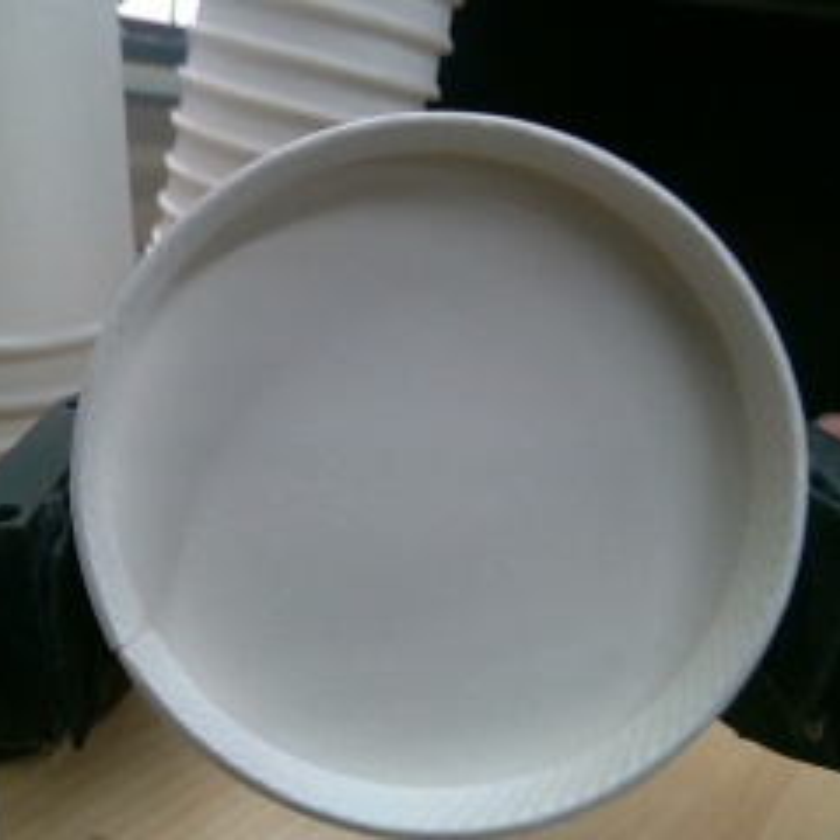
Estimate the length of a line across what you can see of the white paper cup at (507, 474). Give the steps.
Real size ≈ 7.2 cm
Opposite edges: (71, 474), (803, 474)
Apparent size = 803 - 71 = 732 px
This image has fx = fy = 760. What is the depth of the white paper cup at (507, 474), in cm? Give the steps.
Distance = focal length · real size / apparent size = 760 · 7.2 / 732 = 7.5 cm
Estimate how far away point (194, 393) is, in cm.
7.9
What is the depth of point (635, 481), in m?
0.081
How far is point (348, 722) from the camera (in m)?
0.080
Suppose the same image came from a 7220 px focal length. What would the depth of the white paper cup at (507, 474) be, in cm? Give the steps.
Distance = focal length · real size / apparent size = 7220 · 7.2 / 732 = 71.0 cm
